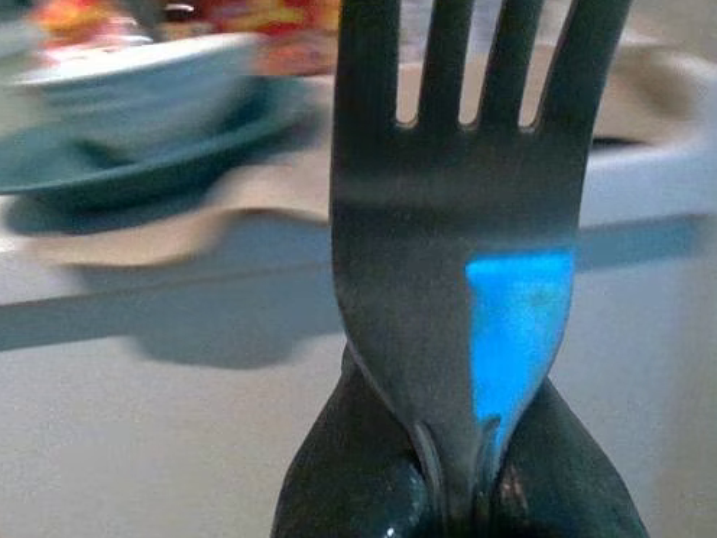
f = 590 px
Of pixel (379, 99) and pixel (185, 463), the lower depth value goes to pixel (379, 99).
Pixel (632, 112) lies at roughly 320mm from the camera.
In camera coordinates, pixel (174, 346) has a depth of 362mm.
